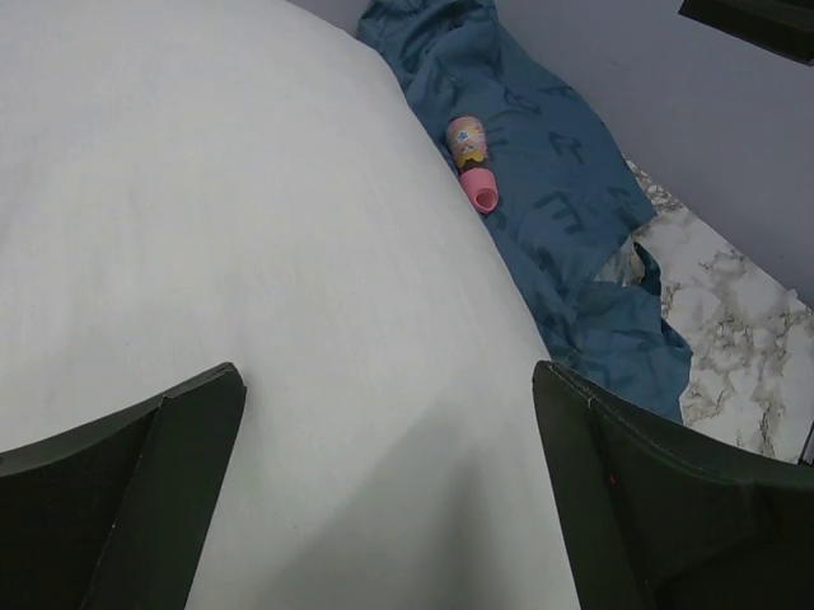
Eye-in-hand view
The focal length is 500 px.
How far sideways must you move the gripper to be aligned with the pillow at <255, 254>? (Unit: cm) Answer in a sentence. The side-to-side move that centers the gripper on the pillow at <255, 254> is 4.7 centimetres left.
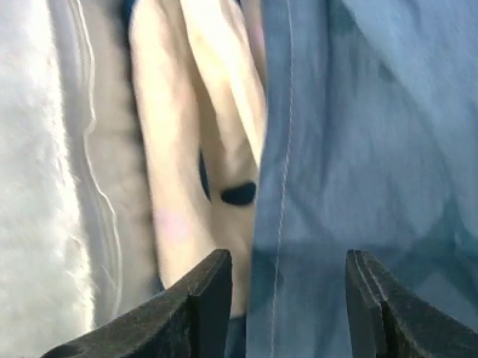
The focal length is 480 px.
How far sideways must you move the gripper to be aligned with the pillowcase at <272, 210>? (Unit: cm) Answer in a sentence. The side-to-side move that centers the gripper on the pillowcase at <272, 210> is 0.5 centimetres left.
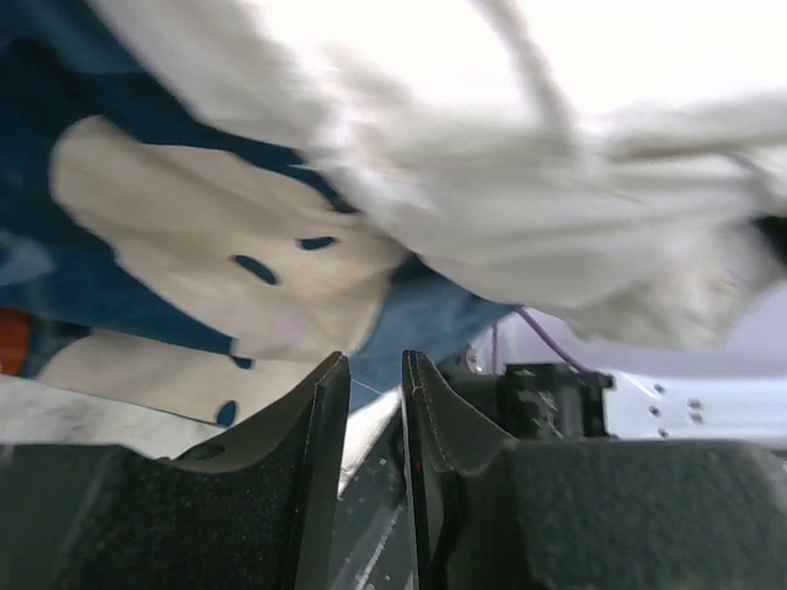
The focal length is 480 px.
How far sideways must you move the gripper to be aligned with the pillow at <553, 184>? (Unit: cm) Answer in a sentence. The side-to-side move that centers the gripper on the pillow at <553, 184> is 4.6 centimetres right.
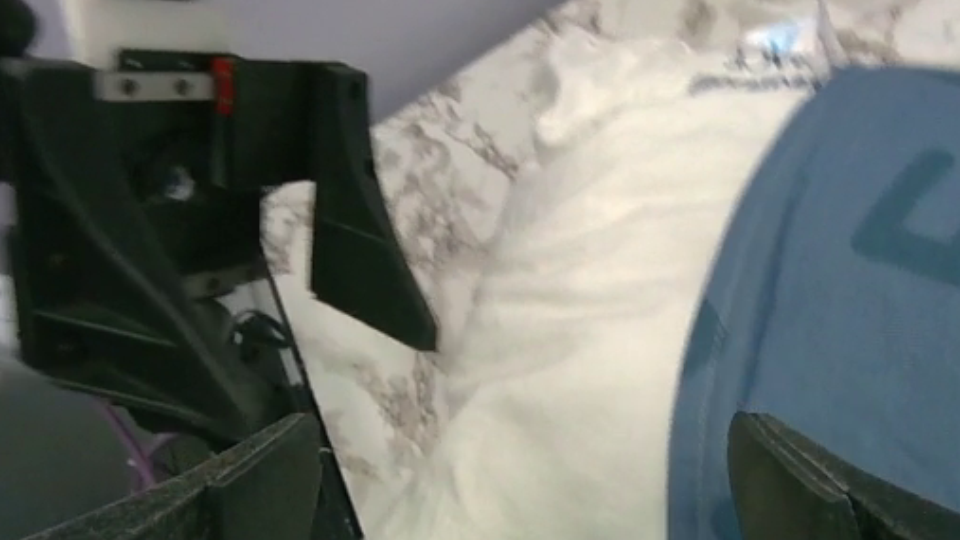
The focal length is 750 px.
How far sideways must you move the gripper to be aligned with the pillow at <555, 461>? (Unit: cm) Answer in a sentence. The side-to-side move that centers the gripper on the pillow at <555, 461> is 0.7 centimetres right.
